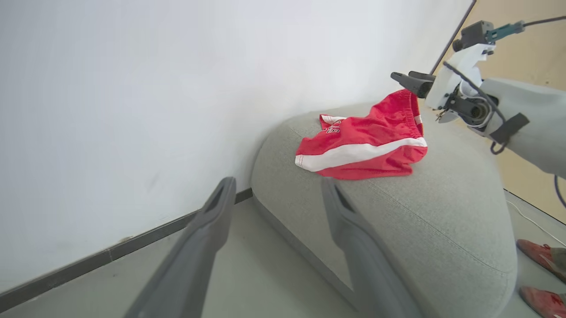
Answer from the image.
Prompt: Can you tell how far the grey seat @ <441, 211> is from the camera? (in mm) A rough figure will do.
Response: 376

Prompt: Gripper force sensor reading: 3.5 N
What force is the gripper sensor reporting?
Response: The gripper force sensor is reporting 3.5 N.

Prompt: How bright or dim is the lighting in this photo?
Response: The scene is brightly and fairly evenly lit.

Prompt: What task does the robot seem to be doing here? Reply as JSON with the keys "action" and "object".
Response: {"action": "picking up or handling", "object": "red and white cloth item"}

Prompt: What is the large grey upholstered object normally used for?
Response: It is normally used for sitting on.

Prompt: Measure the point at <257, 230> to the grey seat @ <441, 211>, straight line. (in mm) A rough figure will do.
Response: 485

